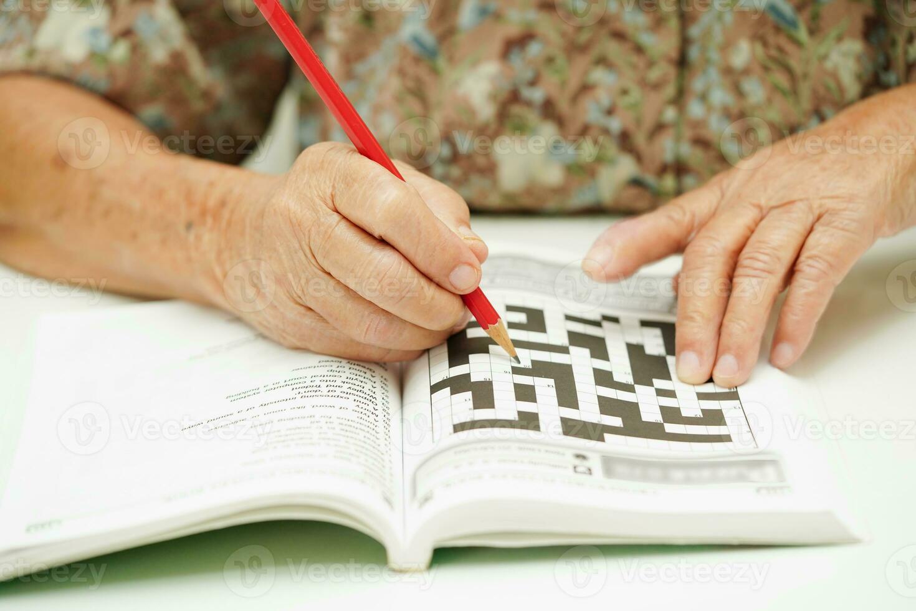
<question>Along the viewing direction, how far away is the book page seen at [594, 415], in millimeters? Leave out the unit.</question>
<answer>382</answer>
